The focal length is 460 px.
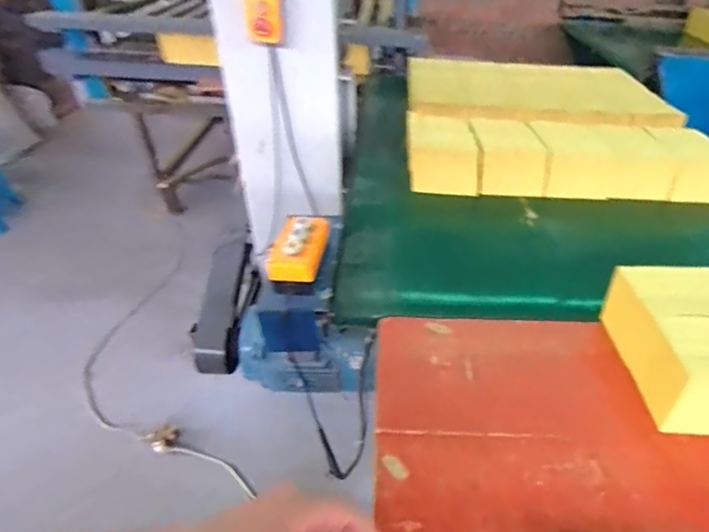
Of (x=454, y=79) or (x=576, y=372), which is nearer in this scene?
(x=576, y=372)

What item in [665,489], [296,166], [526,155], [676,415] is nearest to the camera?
[665,489]

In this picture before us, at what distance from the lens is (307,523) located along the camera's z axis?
12.82 inches

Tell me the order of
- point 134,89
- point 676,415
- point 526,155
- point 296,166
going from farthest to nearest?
point 134,89 → point 296,166 → point 526,155 → point 676,415

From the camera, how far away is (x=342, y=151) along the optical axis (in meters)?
1.344

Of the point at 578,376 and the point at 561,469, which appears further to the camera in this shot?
the point at 578,376

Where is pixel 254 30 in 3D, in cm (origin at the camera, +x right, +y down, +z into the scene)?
(-21.7, -52.7, 107.3)

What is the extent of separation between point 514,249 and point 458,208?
0.555 feet

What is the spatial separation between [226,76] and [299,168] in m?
0.421

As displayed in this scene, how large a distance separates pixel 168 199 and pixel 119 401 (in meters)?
0.983

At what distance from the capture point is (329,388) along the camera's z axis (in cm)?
139.9

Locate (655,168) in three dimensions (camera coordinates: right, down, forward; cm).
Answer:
(76.0, -24.7, 108.1)

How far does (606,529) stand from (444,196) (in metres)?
0.767

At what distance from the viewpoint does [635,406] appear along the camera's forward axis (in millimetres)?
607

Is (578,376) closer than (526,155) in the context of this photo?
Yes

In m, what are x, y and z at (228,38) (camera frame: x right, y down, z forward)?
(-0.345, -0.635, 1.347)

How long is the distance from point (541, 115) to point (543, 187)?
0.255 meters

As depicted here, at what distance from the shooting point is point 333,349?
1313mm

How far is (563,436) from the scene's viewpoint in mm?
587

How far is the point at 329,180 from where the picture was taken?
1.370 metres

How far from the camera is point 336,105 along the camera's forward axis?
125.1 cm

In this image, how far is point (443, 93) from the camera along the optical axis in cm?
140.0

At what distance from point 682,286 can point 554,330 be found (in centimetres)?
20.3
